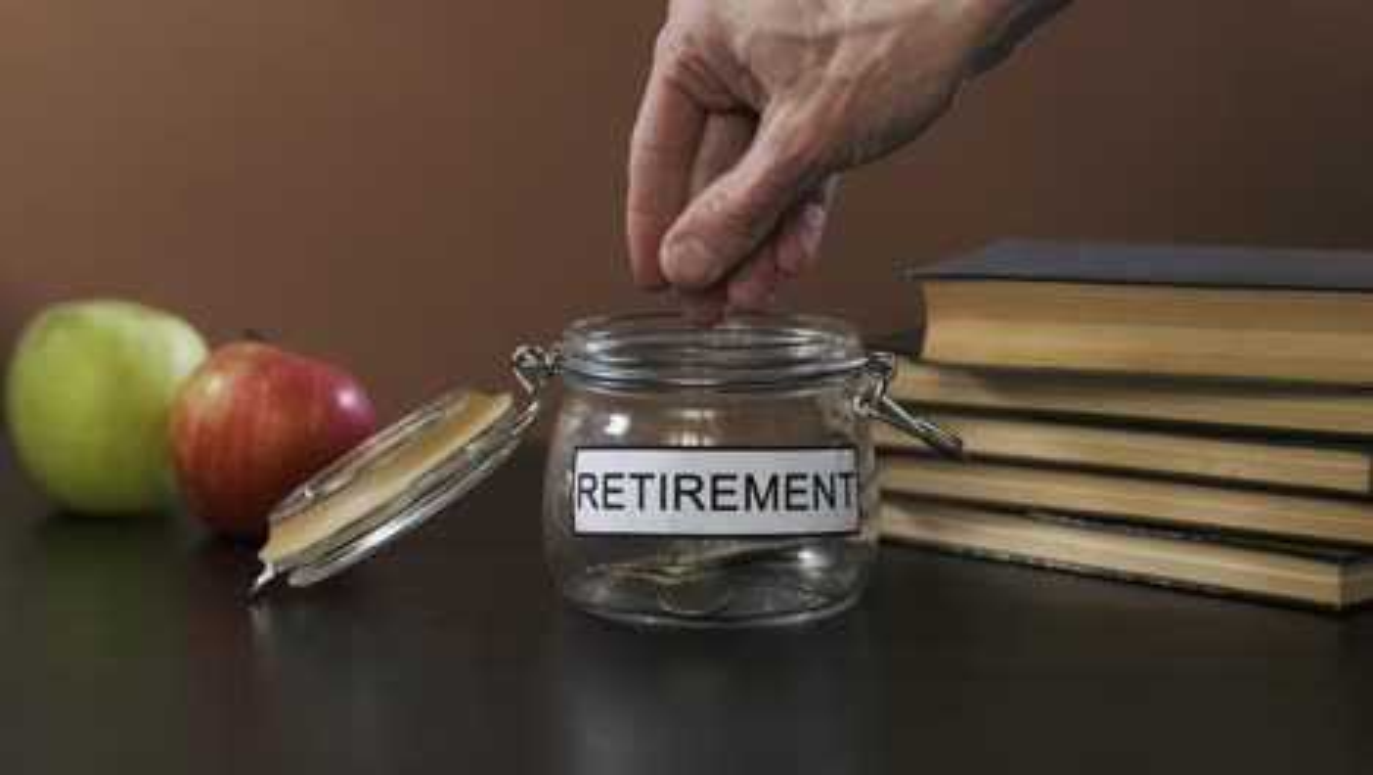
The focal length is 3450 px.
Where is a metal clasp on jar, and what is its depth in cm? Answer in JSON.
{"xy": [896, 412], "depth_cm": 106.4}
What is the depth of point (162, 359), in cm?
120.1
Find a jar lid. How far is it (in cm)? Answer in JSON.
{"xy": [388, 485], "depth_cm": 107.2}
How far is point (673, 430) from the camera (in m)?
1.029
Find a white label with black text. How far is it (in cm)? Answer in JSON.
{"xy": [717, 491], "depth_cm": 100.2}
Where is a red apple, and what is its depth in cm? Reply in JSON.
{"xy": [259, 430], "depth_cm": 114.6}
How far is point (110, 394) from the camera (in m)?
1.195
